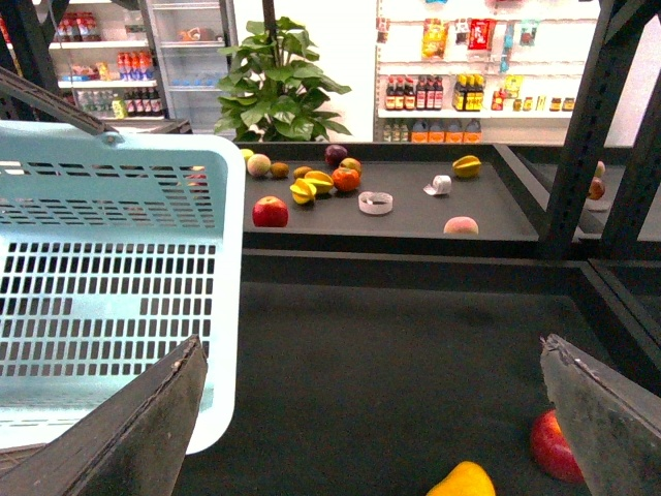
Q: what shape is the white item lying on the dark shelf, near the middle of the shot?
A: short and round, like a ring
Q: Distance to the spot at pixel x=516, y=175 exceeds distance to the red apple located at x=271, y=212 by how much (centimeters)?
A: roughly 16.4 centimetres
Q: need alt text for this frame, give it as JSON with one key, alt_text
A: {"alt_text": "Gripper view of a dark store shelf with scattered fruit, a pale slotted basket on the left and stocked shelves behind"}
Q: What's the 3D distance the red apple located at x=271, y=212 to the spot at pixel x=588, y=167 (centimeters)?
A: roughly 67.7 centimetres
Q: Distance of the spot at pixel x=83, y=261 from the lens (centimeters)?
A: roughly 53.4 centimetres
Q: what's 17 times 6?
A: 102
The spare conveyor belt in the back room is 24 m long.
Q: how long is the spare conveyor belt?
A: The spare conveyor belt is 24 m long.
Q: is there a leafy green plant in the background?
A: yes, there is
